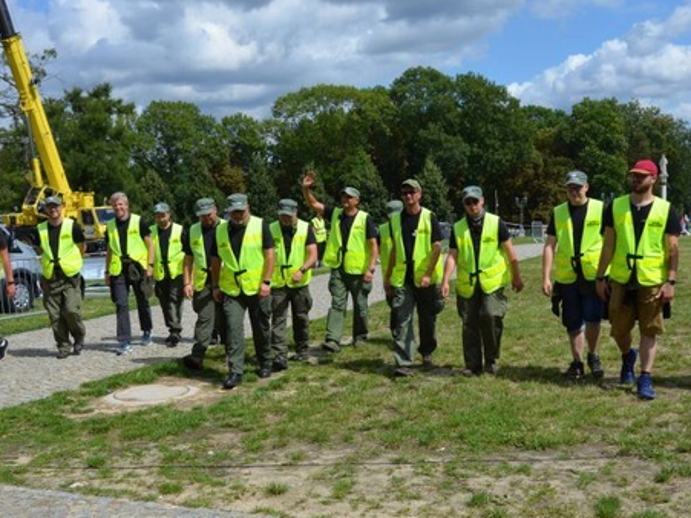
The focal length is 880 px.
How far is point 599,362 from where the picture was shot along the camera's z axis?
861 cm

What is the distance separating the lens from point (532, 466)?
570cm

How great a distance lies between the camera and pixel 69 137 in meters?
42.5

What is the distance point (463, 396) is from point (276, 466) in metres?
2.26

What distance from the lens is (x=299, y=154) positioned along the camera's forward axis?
72401 mm

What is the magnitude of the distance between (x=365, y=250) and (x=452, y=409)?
367 cm

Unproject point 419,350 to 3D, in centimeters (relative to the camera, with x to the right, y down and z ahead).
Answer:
(80, 99, 957)

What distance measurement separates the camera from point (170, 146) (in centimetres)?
7221

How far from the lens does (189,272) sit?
32.3ft

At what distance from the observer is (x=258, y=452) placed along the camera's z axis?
6.56 metres

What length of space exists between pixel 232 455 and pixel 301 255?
393 cm

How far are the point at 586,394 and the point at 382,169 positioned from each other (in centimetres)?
6716

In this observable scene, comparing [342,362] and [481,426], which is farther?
[342,362]

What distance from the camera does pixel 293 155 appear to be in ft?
239

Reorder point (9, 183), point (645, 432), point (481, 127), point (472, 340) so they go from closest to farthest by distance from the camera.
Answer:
point (645, 432)
point (472, 340)
point (9, 183)
point (481, 127)

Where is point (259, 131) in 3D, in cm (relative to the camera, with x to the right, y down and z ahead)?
(-713, -1064, 7460)

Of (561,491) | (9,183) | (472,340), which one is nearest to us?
(561,491)

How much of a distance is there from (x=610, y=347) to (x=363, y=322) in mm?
2985

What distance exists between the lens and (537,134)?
78199 mm

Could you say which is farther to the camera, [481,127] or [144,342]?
[481,127]

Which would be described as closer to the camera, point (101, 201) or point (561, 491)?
point (561, 491)

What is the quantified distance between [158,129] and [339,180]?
602 inches

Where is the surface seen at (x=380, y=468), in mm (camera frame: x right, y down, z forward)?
(239, 1419, 5945)
